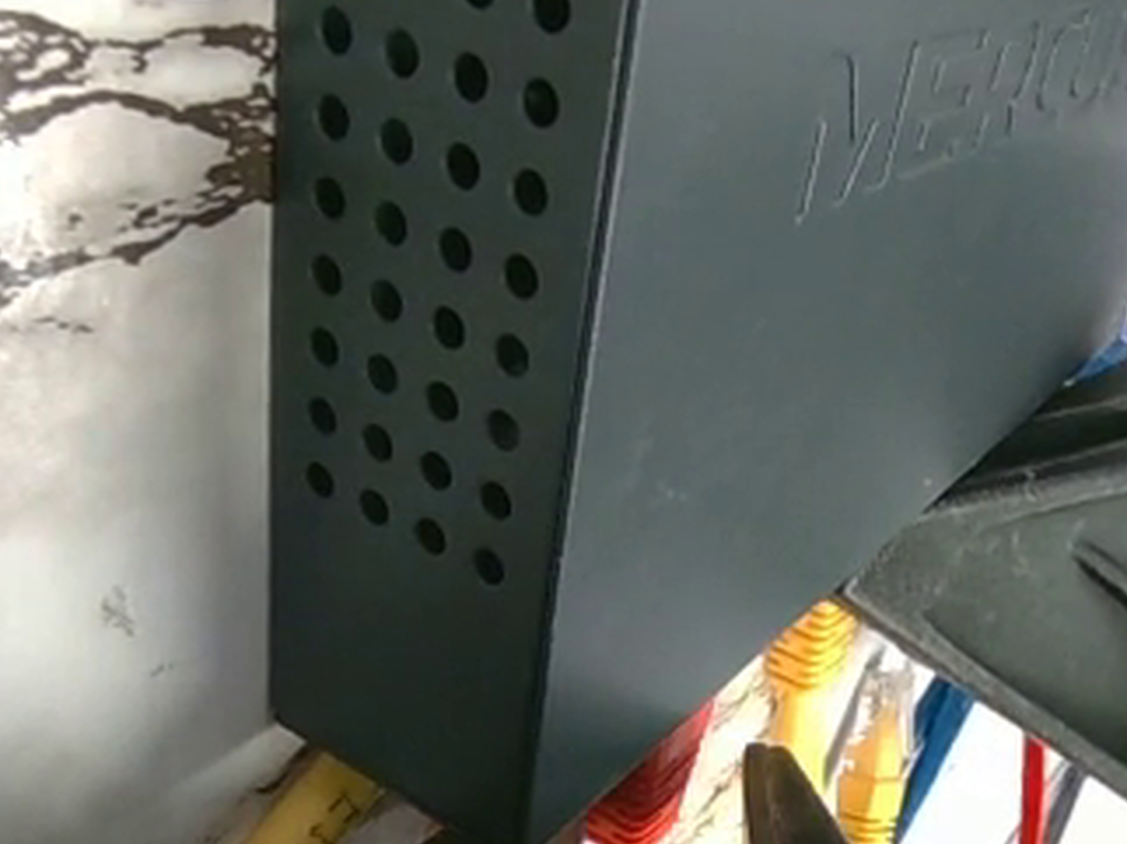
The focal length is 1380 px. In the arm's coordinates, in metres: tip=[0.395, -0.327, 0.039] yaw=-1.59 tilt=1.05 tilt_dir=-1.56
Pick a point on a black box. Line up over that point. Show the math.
Black box: pixel (740, 78)
Where the gripper would land: (555, 701)
Offset right in the image ~ -0.004 m
Offset up in the image ~ 0.083 m
Image right, in the arm's axes = (cos(yaw), sin(yaw)) = (cos(-1.59), sin(-1.59)) = (-0.019, -1.000)
Image up, in the arm's axes = (-sin(yaw), cos(yaw)) = (1.000, -0.019)
Move = offset right * image right + offset up * image up = -0.004 * (-0.019, -1.000) + 0.083 * (1.000, -0.019) = (0.083, 0.002) m
Target = tip + move = (0.395, -0.327) + (0.083, 0.002) = (0.478, -0.325) m
Distance to move = sqrt(0.083**2 + 0.002**2) = 0.083 m
Lined up before the move (within 0.02 m)? 0.083 >= 0.02, so no
